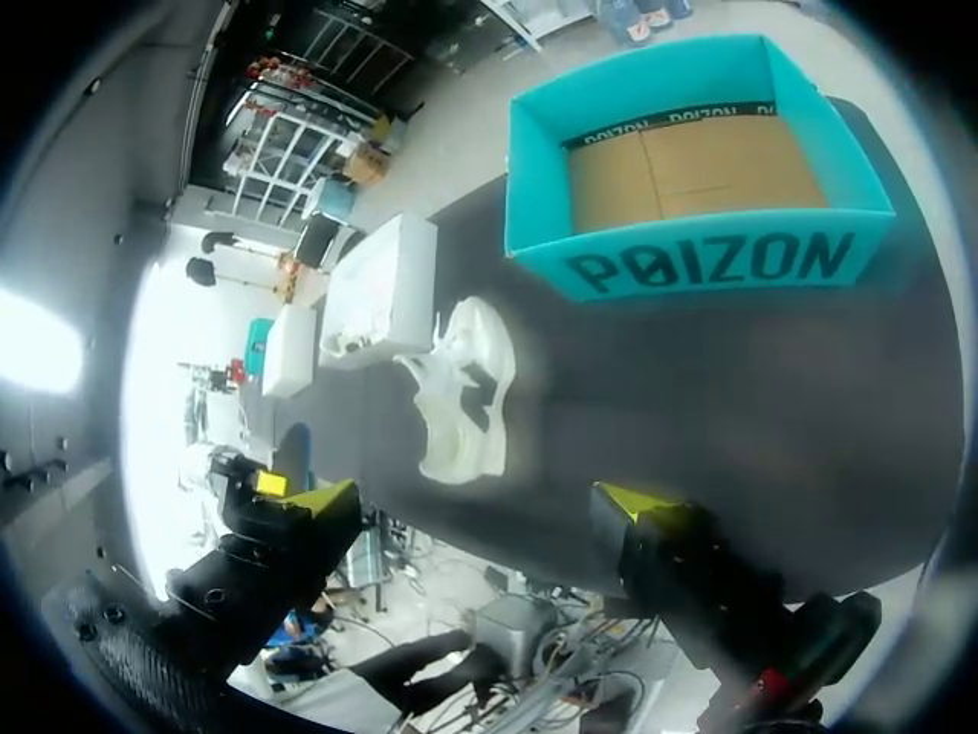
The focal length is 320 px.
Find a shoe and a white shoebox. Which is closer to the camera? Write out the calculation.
Shoe: at (463, 378), depth ~ 45.0 cm
White shoebox: at (378, 317), depth ~ 64.3 cm
Depths: 45.0 < 64.3
Closer: shoe
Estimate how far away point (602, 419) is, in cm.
38.4
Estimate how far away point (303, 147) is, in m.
2.826
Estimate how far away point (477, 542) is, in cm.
49.4
